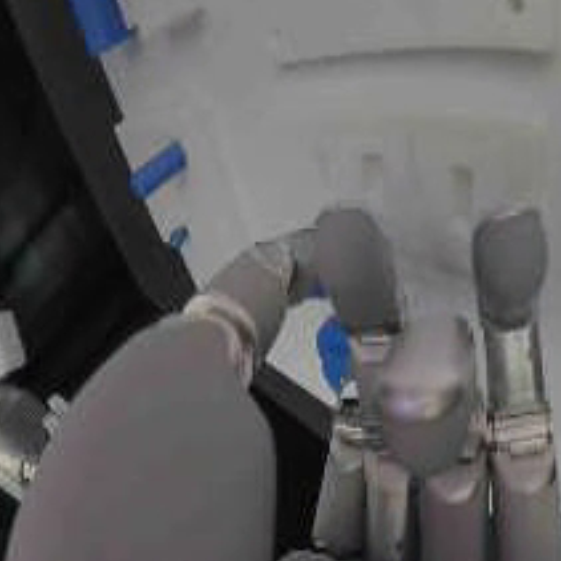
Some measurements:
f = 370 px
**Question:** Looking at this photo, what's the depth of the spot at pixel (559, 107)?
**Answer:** About 8.2 cm

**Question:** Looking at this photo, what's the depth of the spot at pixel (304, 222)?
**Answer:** About 19.6 cm

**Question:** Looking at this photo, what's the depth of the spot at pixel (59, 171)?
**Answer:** About 83.9 cm

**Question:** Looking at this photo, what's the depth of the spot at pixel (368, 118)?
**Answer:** About 13.1 cm

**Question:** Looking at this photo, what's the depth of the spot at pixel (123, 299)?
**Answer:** About 117.4 cm

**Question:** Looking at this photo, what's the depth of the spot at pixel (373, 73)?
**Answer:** About 12.1 cm

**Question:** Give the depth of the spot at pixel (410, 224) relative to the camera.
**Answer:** About 13.7 cm

